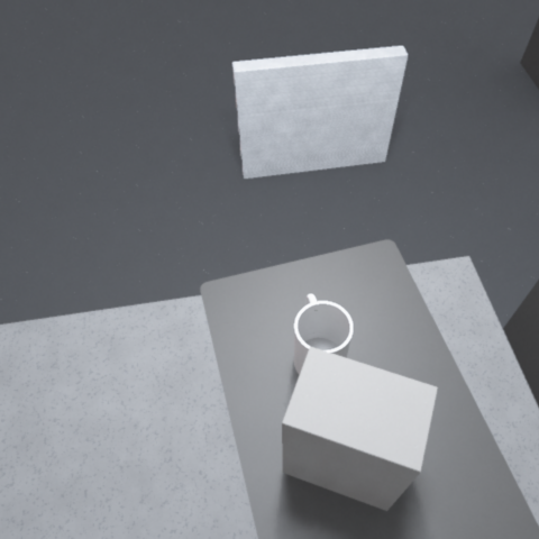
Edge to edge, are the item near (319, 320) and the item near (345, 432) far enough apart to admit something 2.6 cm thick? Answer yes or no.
Yes
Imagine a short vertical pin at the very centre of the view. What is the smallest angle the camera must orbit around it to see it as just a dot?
Approx. 34 degrees
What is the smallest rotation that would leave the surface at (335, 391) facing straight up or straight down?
Approx. 0 degrees
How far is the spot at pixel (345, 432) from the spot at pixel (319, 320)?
Approx. 26.6 cm
